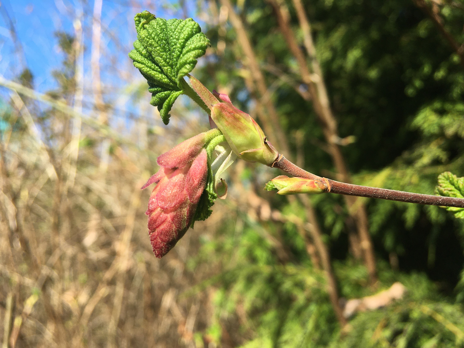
Is the breadth of the small green leaflet seen at [166, 56] smaller than 3 centimetres? Write 1 for yes and 0 for no.
1

Set the gripper width for the emerging leaf bud seen at [296, 185]: how wide is it?
0.3 centimetres.

Is the breadth of the pink flower bud cluster smaller than 2.2 centimetres? Write 1 for yes and 0 for no.
1

Need the emerging leaf bud seen at [296, 185]'s length.
1.2 centimetres.

